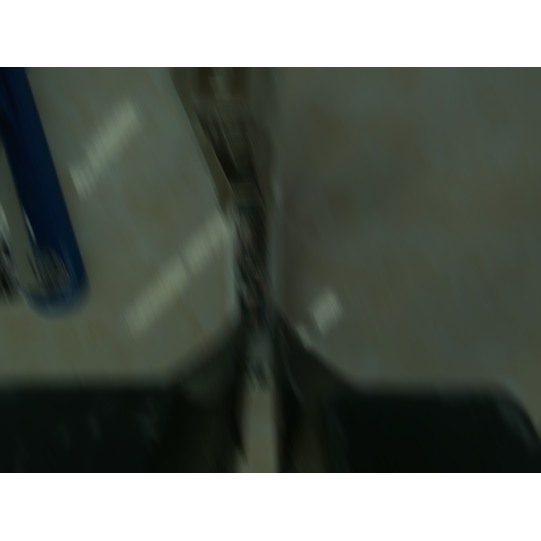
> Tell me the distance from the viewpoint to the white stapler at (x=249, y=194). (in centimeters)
13.8 cm
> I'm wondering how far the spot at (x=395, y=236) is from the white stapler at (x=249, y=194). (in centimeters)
9.3 cm
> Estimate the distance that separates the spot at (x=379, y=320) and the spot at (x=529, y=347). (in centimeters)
9.1 cm
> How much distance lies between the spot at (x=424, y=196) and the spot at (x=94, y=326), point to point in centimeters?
20.5 cm
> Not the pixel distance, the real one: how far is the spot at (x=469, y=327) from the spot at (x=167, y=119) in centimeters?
20.9 cm
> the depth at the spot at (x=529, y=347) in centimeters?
19.4 cm
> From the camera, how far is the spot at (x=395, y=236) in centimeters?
18.6 cm
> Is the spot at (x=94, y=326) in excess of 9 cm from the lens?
Yes
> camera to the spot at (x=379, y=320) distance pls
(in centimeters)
19.3 cm
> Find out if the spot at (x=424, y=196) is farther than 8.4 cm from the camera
Yes
